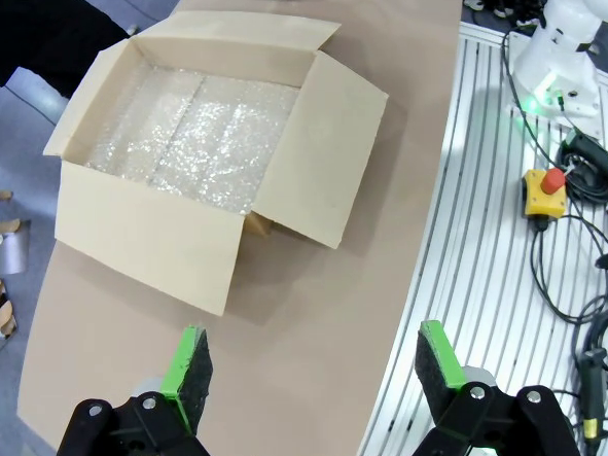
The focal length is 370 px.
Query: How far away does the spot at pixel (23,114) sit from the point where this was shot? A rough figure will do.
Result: 202 cm from the camera.
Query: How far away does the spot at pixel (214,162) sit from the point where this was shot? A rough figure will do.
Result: 55 cm from the camera.
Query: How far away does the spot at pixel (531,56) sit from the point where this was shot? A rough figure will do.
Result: 62 cm from the camera.
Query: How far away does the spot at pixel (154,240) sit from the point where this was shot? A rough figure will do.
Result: 46 cm from the camera.
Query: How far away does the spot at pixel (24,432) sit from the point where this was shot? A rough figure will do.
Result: 136 cm from the camera.
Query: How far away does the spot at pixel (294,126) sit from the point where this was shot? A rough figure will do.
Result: 44 cm from the camera.
